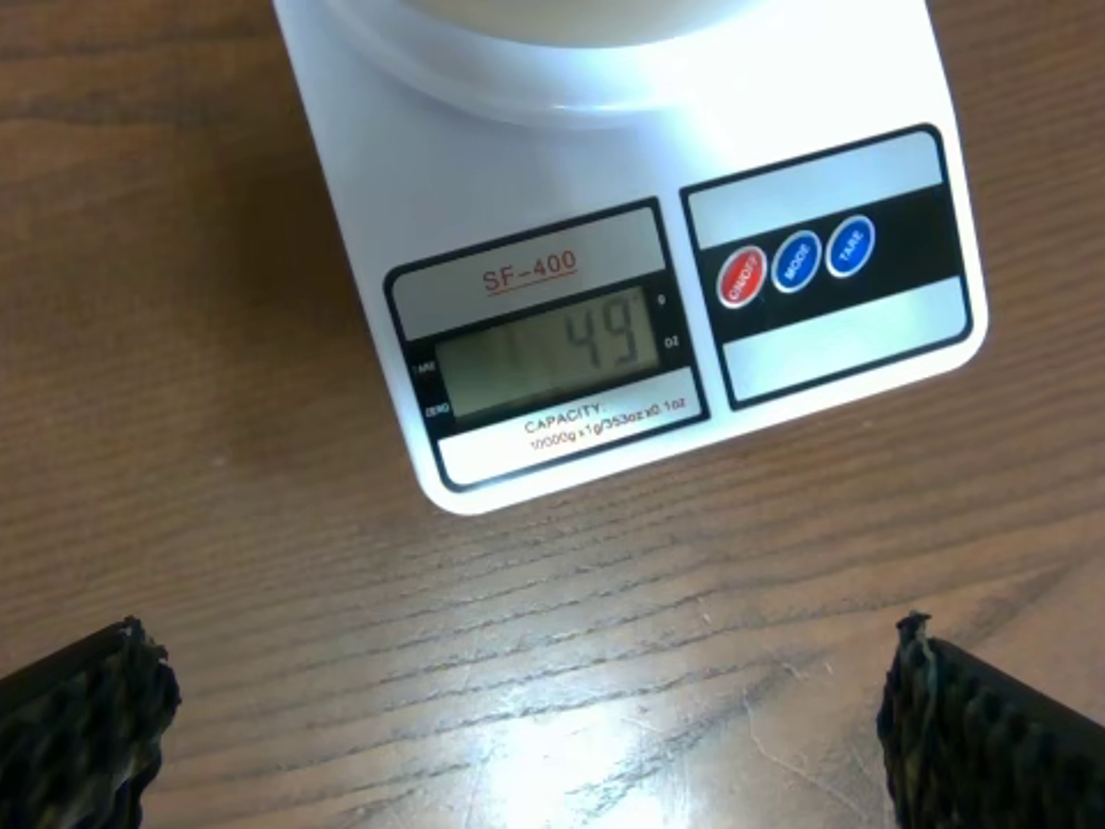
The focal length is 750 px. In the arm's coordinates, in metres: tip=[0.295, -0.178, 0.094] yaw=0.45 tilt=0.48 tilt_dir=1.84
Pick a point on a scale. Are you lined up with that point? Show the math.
Scale: pixel (657, 217)
Where the gripper would land: (491, 553)
Gap right in the picture: about 0.038 m
Gap up in the picture: about 0.083 m
Picture right, in the arm's axes = (cos(yaw), sin(yaw)) = (cos(0.45), sin(0.45)) = (0.900, 0.435)
Picture up, in the arm's axes = (-sin(yaw), cos(yaw)) = (-0.435, 0.900)
Move = gap right * picture right + gap up * picture up = 0.038 * (0.900, 0.435) + 0.083 * (-0.435, 0.900) = (-0.002, 0.091) m
Target = tip + move = (0.295, -0.178) + (-0.002, 0.091) = (0.293, -0.087) m
Distance to move = sqrt((-0.002)^2 + 0.091^2) = 0.091 m
Lined up (within 0.02 m)? 0.091 >= 0.02, so no
